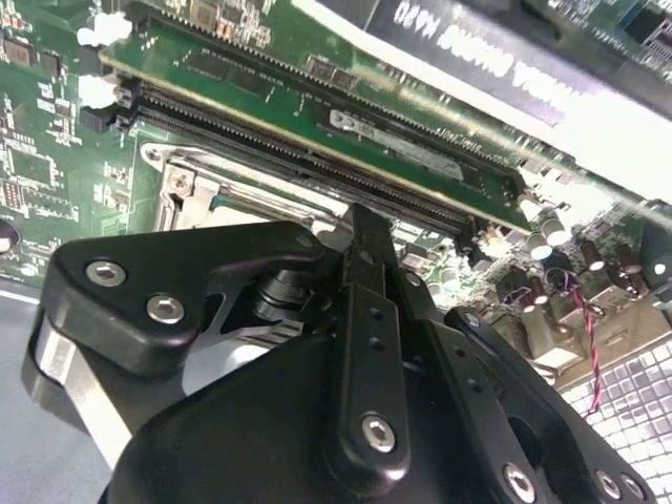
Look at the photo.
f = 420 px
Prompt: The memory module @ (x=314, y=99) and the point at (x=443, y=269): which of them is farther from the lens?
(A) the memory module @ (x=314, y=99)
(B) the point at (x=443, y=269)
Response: (B) the point at (x=443, y=269)

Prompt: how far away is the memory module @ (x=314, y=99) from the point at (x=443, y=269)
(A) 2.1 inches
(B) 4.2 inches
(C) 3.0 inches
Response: (B) 4.2 inches

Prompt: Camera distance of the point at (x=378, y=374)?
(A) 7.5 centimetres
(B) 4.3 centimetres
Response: (A) 7.5 centimetres

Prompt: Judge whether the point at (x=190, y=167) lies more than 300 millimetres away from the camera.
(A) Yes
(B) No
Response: (B) No

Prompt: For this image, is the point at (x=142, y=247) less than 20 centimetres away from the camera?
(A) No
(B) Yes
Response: (B) Yes

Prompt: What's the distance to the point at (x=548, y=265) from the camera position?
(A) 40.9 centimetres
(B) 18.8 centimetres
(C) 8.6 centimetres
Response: (B) 18.8 centimetres

